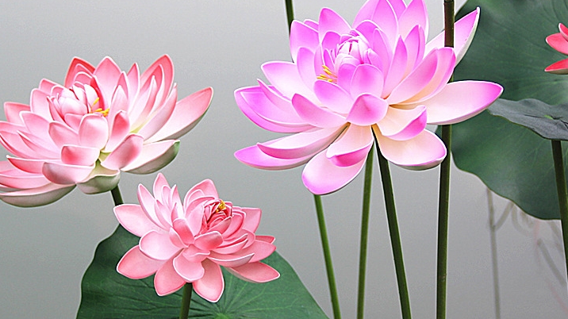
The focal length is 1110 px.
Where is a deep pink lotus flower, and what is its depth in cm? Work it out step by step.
Position in the image: (362, 94)
Edge pixels: (236, 153), (471, 36)
Apparent size = sqrt((471 - 236)^2 + (153 - 36)^2) = 263 px
Physical size ≈ 22.2 cm
Distance = focal length * physical size / apparent size = 1110 * 22.2 / 263 = 93.7 cm
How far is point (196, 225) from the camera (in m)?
0.956
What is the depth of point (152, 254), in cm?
95.3
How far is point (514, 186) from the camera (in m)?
1.269
